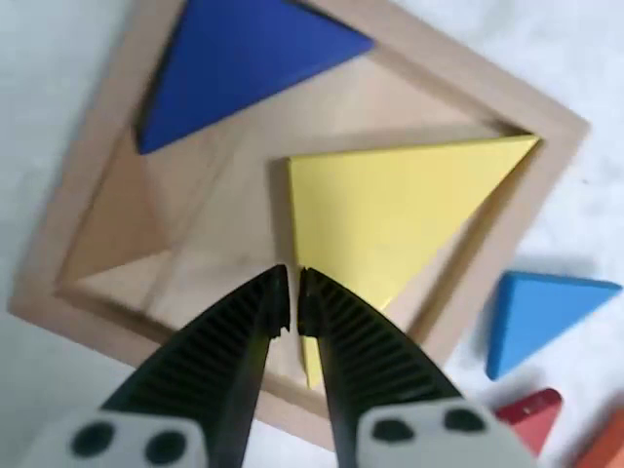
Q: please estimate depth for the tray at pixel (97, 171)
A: 0.121 metres.
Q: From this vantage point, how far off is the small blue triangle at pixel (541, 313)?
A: 0.129 metres.
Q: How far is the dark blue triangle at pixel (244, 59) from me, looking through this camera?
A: 0.115 metres.
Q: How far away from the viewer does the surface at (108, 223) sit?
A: 0.125 metres.
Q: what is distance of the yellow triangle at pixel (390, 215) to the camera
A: 0.125 metres.
